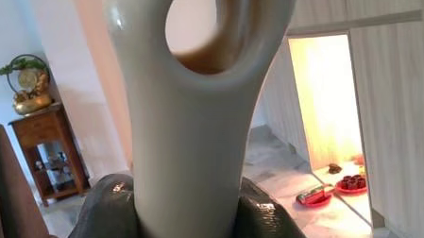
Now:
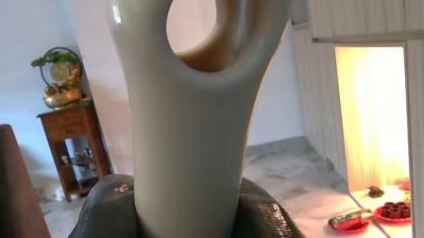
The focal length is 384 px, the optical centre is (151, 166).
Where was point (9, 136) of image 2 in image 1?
[3, 135]
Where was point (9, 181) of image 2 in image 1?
[8, 177]
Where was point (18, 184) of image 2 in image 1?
[15, 179]
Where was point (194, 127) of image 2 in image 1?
moved
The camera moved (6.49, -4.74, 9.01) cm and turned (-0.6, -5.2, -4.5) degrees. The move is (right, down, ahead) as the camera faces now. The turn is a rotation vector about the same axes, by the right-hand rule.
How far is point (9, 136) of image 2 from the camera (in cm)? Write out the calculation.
Match in image 1: (3, 135)
Lens distortion: small
Corrected for the turn = (3, 135) rotated by (0.6, 5.2, 4.5) degrees = (45, 122)
Shift in x = 45 - 9 = 36 px
Pixels from centre = 45 - 151 = -106 px
Depth = (focal length · move right - pixels from centre · move ahead) / shift = (384 · 6.49 - (-106) · 9.01) / 36 = (2492.16 - (-955.06)) / 36 = 3447.22 / 36 = 95.8 cm
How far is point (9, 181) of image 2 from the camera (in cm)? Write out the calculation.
Match in image 1: (8, 177)
Lens distortion: small
Corrected for the turn = (8, 177) rotated by (0.6, 5.2, 4.5) degrees = (46, 163)
Shift in x = 46 - 9 = 37 px
Pixels from centre = 46 - 151 = -105 px
Depth = (focal length · move right - pixels from centre · move ahead) / shift = (384 · 6.49 - (-105) · 9.01) / 37 = (2492.16 - (-946.05)) / 37 = 3438.21 / 37 = 92.9 cm
